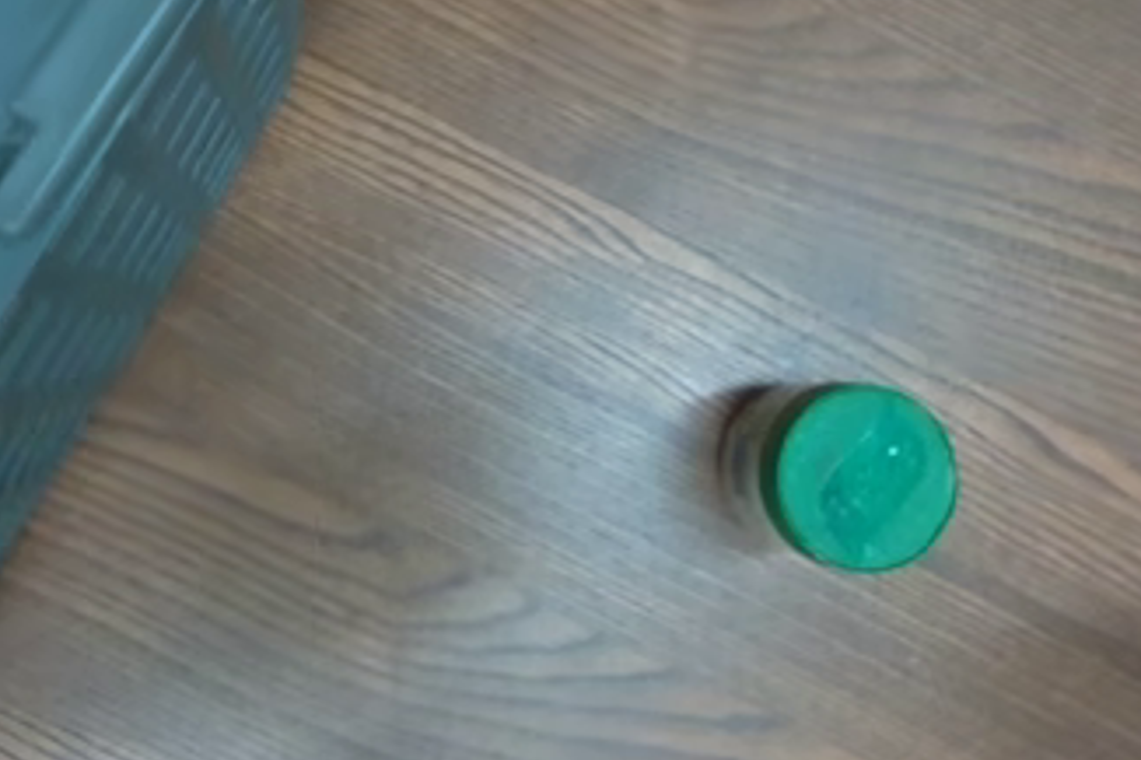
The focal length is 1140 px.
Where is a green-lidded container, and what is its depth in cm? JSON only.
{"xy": [834, 450], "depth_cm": 39.4}
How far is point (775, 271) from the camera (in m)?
0.486
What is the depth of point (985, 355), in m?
0.490
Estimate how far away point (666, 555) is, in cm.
47.0
